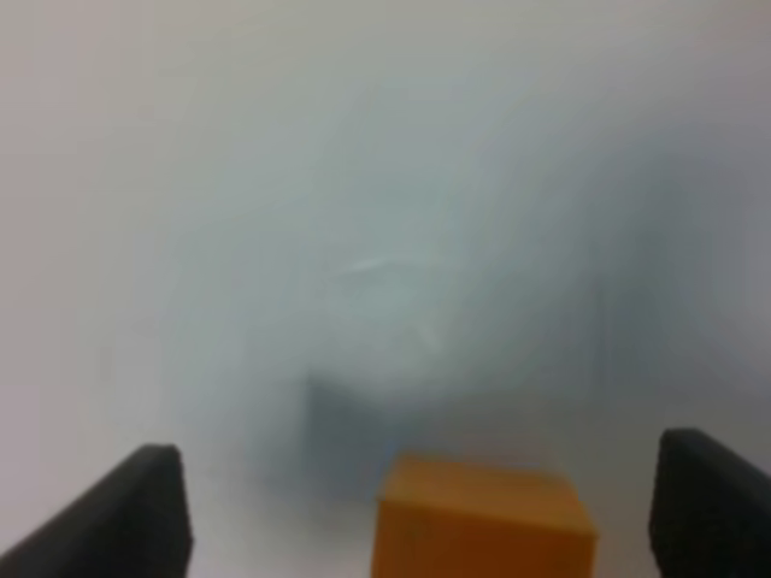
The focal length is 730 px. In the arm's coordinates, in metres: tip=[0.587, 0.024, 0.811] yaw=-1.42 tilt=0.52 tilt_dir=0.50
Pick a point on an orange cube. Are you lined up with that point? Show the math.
Orange cube: pixel (453, 520)
Where the gripper would land: (435, 436)
Offset right in the image ~ 0.007 m
Offset up in the image ~ -0.010 m
Image right, in the arm's axes = (cos(yaw), sin(yaw)) = (cos(-1.42), sin(-1.42)) = (0.150, -0.989)
Image up, in the arm's axes = (-sin(yaw), cos(yaw)) = (0.989, 0.150)
Move = offset right * image right + offset up * image up = 0.007 * (0.150, -0.989) + (-0.010) * (0.989, 0.150) = (-0.009, -0.008) m
Target = tip + move = (0.587, 0.024) + (-0.009, -0.008) = (0.578, 0.016) m
Length of the move = sqrt((-0.009)**2 + (-0.008)**2) = 0.012 m
Lined up (within 0.02 m)? 0.012 < 0.02, so yes
